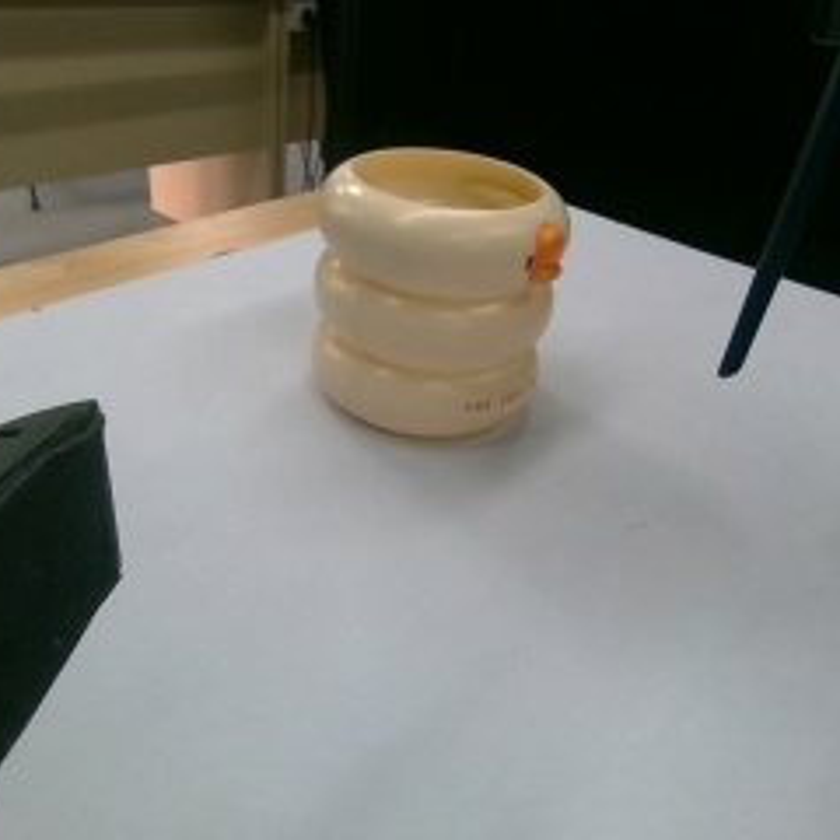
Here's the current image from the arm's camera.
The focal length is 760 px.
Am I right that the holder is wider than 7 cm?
Yes.

